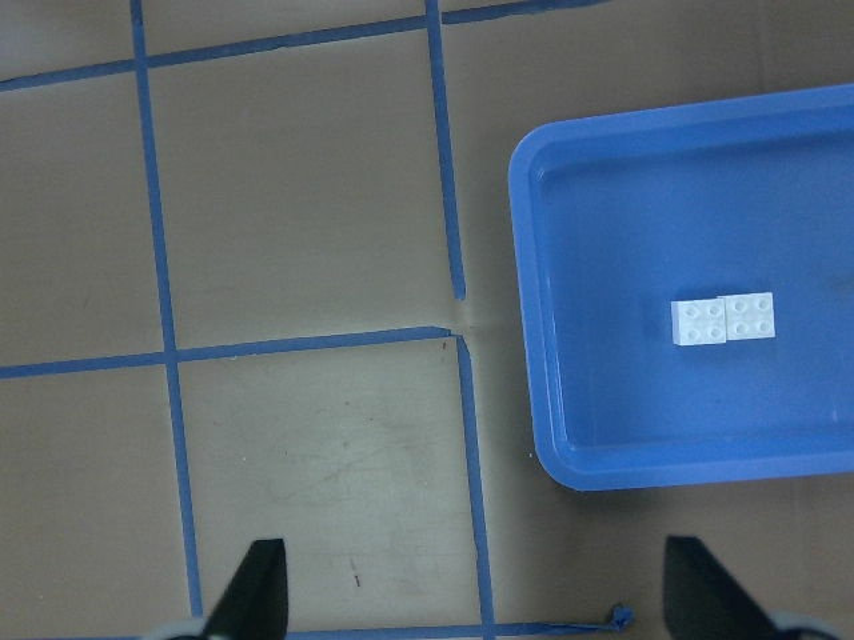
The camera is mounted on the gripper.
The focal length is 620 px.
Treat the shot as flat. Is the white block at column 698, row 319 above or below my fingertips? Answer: In the shot, the white block at column 698, row 319 is above the fingertips.
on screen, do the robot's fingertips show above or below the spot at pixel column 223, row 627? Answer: The robot's fingertips appear above the spot at pixel column 223, row 627 in the picture.
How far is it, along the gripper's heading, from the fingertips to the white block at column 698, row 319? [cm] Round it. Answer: The white block at column 698, row 319: 29 cm.
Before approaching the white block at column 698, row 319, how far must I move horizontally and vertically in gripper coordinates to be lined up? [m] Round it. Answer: The gripper should go 0.18 m to the right and 0.03 m up.
